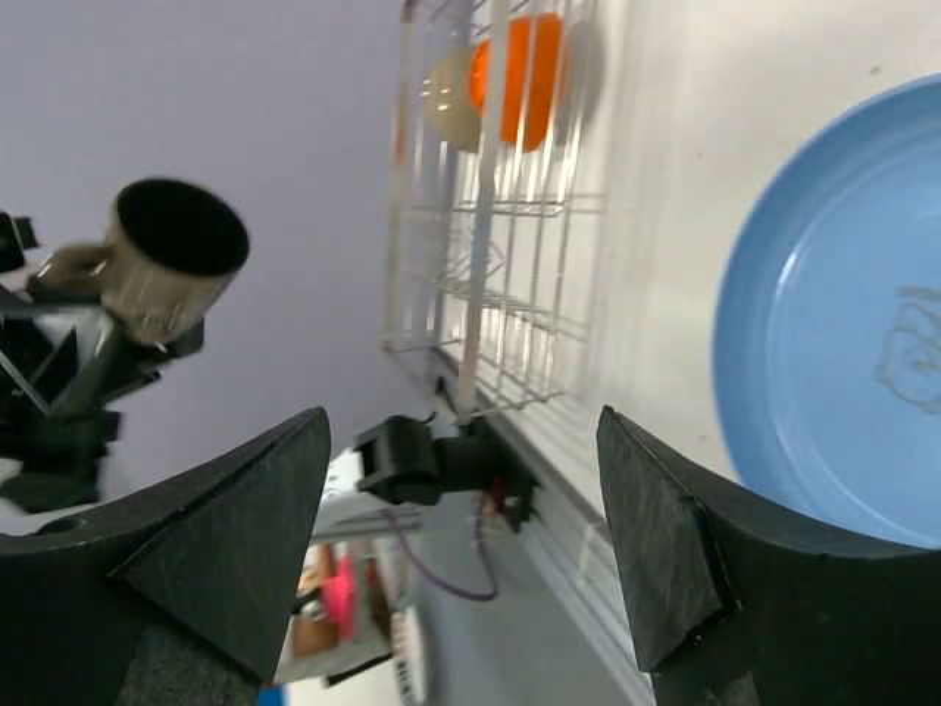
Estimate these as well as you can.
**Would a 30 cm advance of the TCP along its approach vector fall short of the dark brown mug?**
no

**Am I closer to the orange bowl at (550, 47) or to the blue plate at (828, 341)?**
the blue plate

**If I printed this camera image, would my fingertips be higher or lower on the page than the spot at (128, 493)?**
higher

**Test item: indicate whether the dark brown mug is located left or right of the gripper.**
left

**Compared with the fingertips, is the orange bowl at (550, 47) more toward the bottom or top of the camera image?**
top

